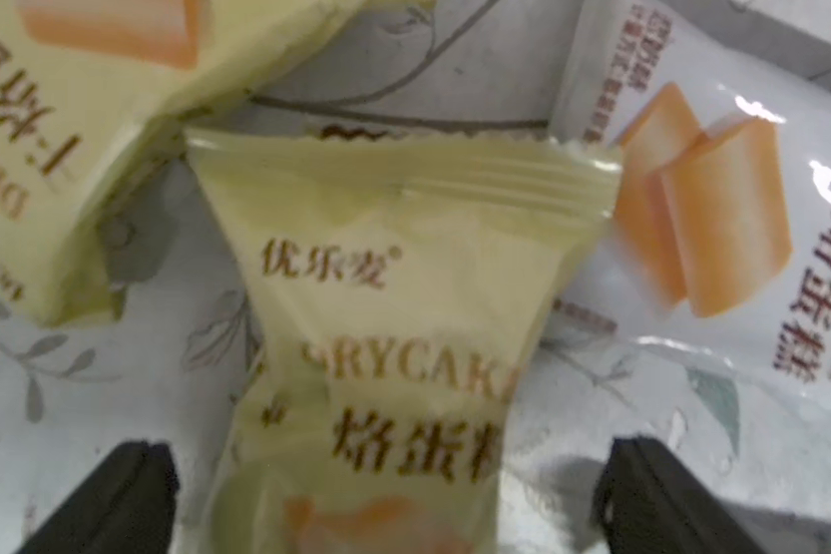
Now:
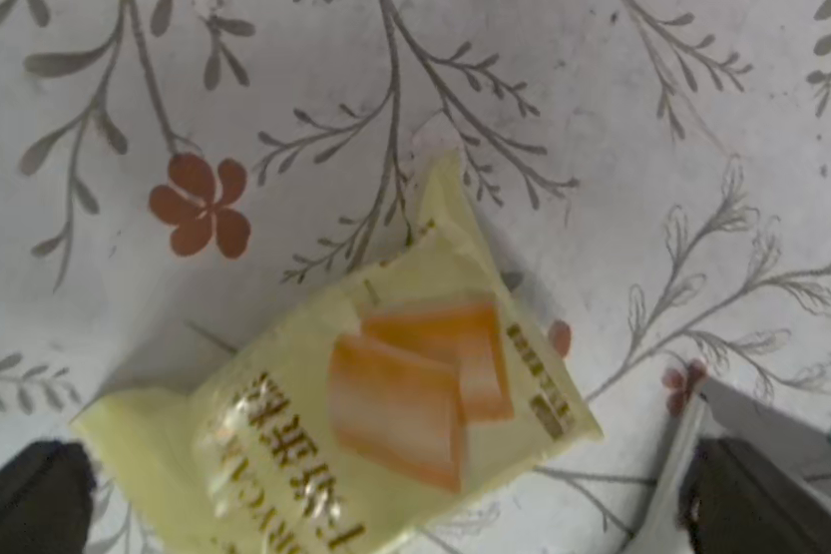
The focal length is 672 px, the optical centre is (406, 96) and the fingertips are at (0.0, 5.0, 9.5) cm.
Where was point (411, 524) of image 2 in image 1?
[133, 115]
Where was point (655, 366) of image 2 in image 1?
out of view
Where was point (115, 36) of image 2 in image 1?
out of view
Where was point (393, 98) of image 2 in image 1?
out of view
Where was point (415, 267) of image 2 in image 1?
out of view
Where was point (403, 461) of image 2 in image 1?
[111, 38]
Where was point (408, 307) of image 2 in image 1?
out of view
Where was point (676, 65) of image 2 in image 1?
out of view
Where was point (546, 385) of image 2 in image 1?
out of view
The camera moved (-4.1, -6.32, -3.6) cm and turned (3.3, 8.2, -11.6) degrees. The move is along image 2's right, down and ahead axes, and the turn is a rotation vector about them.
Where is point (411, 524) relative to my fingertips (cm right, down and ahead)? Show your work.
Match in image 1: (133, 115)
Lens distortion: small
Without the rotation = (133, 115) rotated by (-3.3, -8.2, 11.6) degrees = (11, 87)
Parallax in y = 87 − 524 = -437 px
Pixels from centre = 87 − 96 = -9 px
Depth = (focal length × move down − pixels from centre × move ahead) / parallax = (672 × (-6.32) − (-9) × (-3.6)) / (-437) = (-4247.04 − 32.4) / (-437) = -4279.44 / (-437) = 9.8 cm
Right of the camera ≈ 0.1 cm
Down from the camera ≈ 5.9 cm
From the fingertips = (right, down, depth) − fingertips = (0.1, 5.9, 9.8) − (0.0, 5.0, 9.5) = (0.1, 0.9, 0.3) cm
If I closed now, would that point be between the fingertips? yes
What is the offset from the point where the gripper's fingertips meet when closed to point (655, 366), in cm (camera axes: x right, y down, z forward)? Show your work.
Match in image 1: out of view, so can't triangulate
Depth by eye ≈ 14.2 cm
Right of the camera ≈ 5.3 cm
Down from the camera ≈ 5.4 cm
From the fingertips = (right, down, depth) − fingertips = (5.3, 5.4, 14.2) − (0.0, 5.0, 9.5) = (5.3, 0.4, 4.7) cm
If I closed now, would that point be between the fingertips? no
